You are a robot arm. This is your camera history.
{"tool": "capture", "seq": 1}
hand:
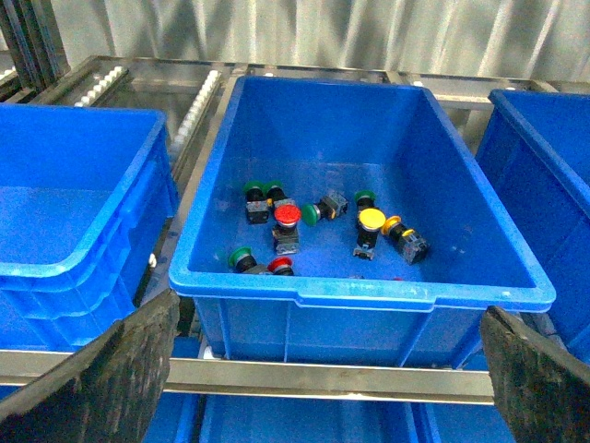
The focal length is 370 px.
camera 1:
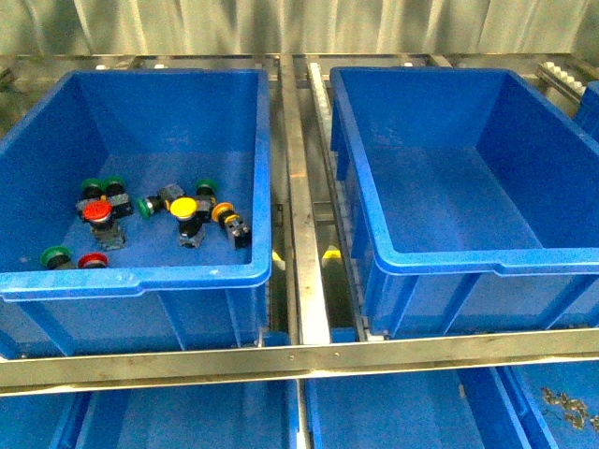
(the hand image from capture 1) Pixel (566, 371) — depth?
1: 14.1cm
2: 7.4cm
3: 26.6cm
2: 7.4cm

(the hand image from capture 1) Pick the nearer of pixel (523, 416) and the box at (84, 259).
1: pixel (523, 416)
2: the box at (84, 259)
1: pixel (523, 416)

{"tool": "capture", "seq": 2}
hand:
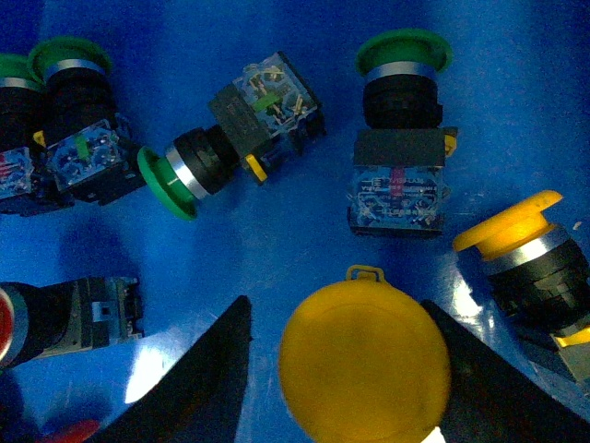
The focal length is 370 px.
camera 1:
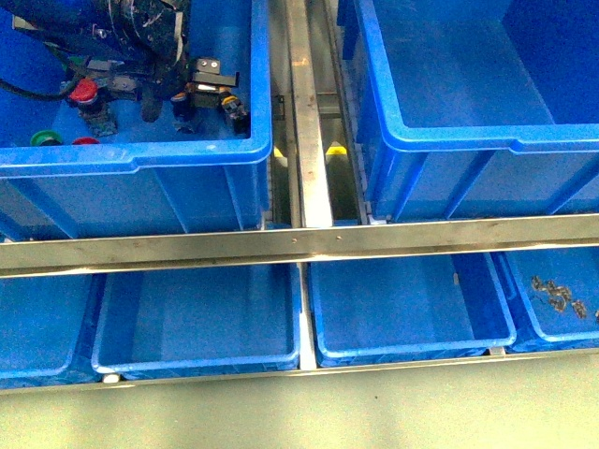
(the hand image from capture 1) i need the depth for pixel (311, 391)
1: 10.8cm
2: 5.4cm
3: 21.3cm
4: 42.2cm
4: 42.2cm

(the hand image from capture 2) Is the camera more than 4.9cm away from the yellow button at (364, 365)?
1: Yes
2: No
1: Yes

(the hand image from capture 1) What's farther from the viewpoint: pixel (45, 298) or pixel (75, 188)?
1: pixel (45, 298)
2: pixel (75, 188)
2: pixel (75, 188)

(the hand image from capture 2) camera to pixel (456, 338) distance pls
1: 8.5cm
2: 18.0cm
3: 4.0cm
1: 8.5cm

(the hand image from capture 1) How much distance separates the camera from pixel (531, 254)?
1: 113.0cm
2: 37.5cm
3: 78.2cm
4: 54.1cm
2: 37.5cm

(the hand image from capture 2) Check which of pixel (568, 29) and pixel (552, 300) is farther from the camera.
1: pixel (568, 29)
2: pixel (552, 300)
1: pixel (568, 29)

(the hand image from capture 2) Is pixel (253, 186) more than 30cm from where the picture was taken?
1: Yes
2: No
2: No

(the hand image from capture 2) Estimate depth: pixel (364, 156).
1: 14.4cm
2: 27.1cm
1: 14.4cm

